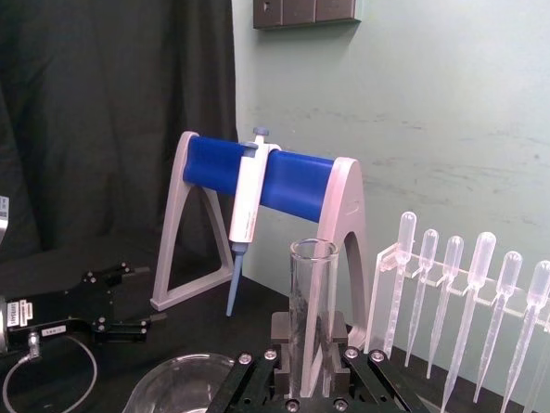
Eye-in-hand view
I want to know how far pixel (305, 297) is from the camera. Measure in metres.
0.134 metres

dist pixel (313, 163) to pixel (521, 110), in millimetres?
418 millimetres

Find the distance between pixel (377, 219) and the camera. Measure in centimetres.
80.9 centimetres

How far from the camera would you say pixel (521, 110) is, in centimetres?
58.6 centimetres

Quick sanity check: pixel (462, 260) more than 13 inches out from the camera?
yes

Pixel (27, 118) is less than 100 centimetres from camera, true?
yes

